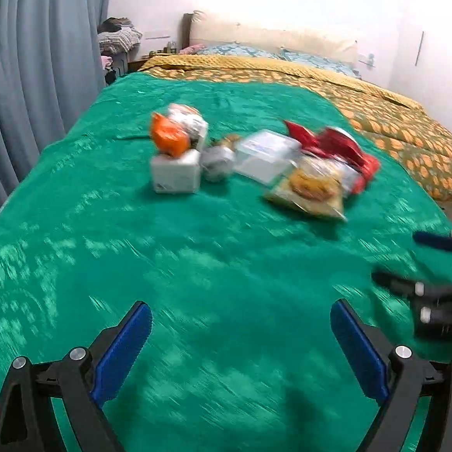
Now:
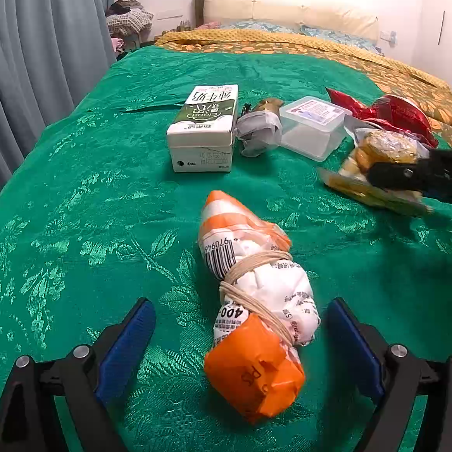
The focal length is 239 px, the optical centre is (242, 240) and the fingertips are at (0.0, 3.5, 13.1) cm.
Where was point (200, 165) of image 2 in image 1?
[174, 188]
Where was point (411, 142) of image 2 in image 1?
[339, 167]
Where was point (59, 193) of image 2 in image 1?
[64, 203]
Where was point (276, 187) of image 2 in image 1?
[228, 204]
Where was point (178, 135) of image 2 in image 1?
[157, 165]
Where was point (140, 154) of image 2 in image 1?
[128, 176]
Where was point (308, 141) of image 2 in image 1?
[257, 169]
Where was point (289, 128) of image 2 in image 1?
[243, 159]
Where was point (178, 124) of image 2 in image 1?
[157, 156]
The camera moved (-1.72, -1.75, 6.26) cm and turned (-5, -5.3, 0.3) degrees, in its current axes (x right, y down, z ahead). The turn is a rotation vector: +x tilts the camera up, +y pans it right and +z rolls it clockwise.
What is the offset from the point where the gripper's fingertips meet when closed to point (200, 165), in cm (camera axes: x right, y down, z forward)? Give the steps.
Match in image 1: (174, 188)
Lens distortion: small
Corrected for the turn = (174, 188) rotated by (5, 5.3, -0.3) degrees = (196, 167)
Disparity in x = 196 - 200 = -4 px, too small to triangulate
Estimated depth: about 17.3 cm
Right of the camera: about -3.2 cm
Down from the camera: about -5.7 cm
From the fingertips = (right, down, depth) - fingertips = (-3.2, -5.7, 17.3) - (0.0, 3.5, 13.1) = (-3.2, -9.2, 4.2) cm
Is that point where the fingertips would close? no
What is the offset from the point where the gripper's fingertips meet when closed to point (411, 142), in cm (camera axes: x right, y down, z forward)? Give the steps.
Match in image 1: (339, 167)
Lens distortion: too large to triangulate
Estimated depth: about 14.4 cm
Right of the camera: about 13.7 cm
Down from the camera: about -7.9 cm
From the fingertips = (right, down, depth) - fingertips = (13.7, -7.9, 14.4) - (0.0, 3.5, 13.1) = (13.7, -11.4, 1.3) cm
Is that point where the fingertips would close? no
